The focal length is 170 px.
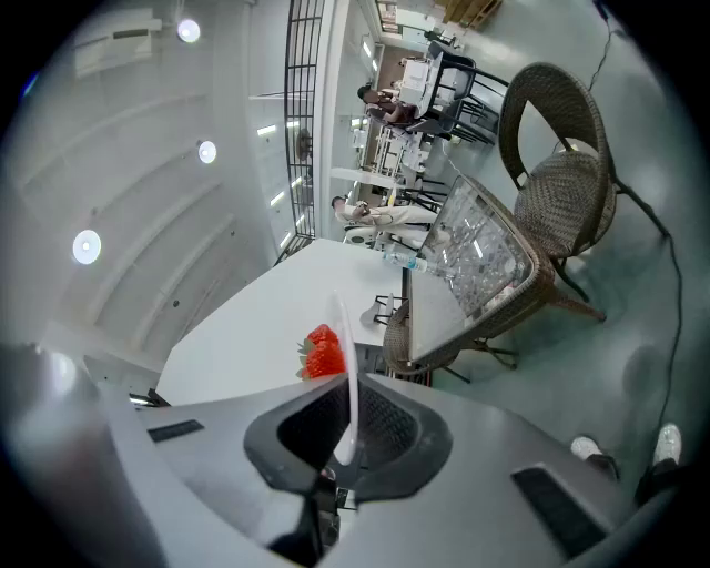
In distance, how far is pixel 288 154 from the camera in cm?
347.6

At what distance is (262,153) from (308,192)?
2.321 m

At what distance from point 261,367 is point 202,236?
13.898 ft

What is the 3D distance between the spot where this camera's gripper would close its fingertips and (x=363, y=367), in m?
1.463

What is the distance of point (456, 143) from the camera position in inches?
67.61

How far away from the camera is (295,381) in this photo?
5.703 ft

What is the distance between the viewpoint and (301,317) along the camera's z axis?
225.0 cm

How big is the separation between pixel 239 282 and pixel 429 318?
21.146 ft

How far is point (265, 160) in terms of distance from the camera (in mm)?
4371

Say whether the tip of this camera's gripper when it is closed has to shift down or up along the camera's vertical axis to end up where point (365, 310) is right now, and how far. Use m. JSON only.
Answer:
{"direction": "down", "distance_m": 0.283}

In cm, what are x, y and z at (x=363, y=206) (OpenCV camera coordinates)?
(9.3, -97.7, 190.0)

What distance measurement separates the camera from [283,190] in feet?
19.253

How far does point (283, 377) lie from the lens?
5.686 feet

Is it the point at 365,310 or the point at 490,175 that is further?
the point at 365,310

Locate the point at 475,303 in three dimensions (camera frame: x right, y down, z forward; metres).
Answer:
(0.323, 0.042, 0.395)

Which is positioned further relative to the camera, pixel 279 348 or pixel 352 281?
pixel 352 281

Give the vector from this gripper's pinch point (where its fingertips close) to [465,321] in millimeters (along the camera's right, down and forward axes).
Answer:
(313, 40, 309)

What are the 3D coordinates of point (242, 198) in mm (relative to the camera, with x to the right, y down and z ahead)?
(-3527, -2807, 4280)

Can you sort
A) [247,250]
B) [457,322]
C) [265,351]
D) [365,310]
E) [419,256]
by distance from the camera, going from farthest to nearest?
[247,250], [365,310], [265,351], [419,256], [457,322]

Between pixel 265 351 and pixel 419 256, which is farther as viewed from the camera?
pixel 265 351

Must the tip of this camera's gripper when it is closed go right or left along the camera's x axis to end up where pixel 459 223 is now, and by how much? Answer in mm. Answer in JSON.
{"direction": "right", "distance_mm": 389}

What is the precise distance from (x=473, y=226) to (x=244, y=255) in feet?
21.288

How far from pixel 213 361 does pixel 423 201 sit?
146.81 inches

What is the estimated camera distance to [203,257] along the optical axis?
3683 mm

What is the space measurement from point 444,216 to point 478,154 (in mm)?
1499

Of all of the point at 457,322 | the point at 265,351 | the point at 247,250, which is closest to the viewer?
the point at 457,322

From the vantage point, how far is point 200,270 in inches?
144.50
